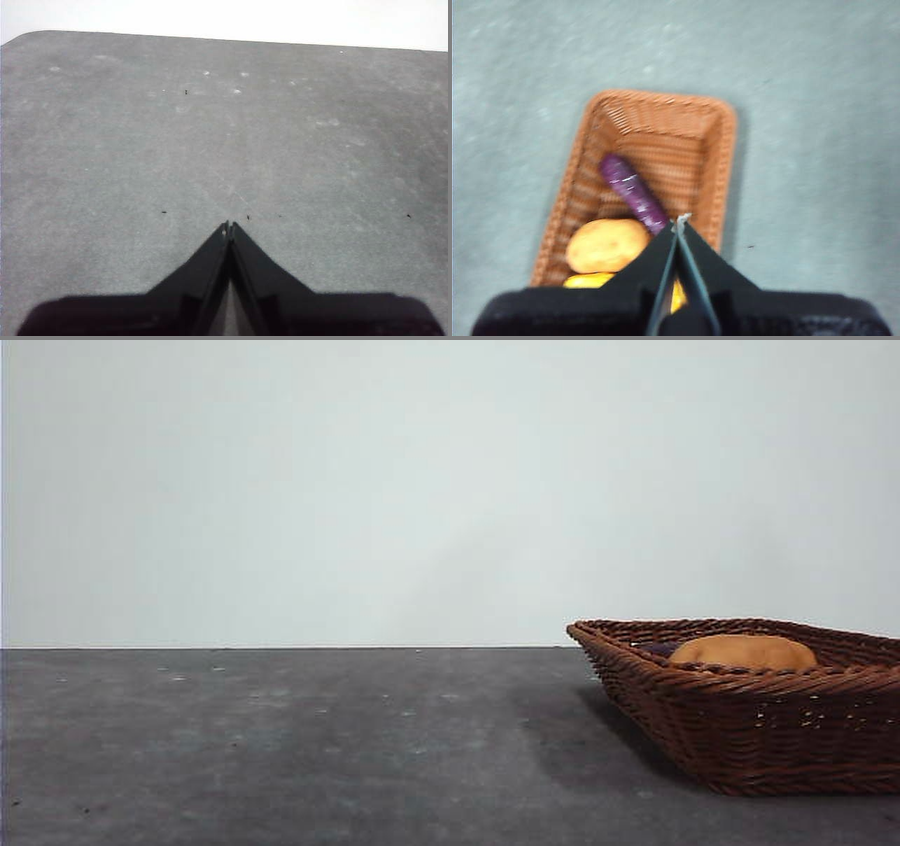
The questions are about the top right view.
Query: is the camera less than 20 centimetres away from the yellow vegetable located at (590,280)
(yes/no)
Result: No.
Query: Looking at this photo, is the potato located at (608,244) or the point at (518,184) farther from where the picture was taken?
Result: The point at (518,184).
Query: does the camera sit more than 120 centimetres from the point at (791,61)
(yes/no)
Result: No.
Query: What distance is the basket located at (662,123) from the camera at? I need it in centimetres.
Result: ~44.1 centimetres.
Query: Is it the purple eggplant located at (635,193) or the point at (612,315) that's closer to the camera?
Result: The point at (612,315).
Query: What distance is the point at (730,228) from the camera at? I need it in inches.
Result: ~16.2 inches.
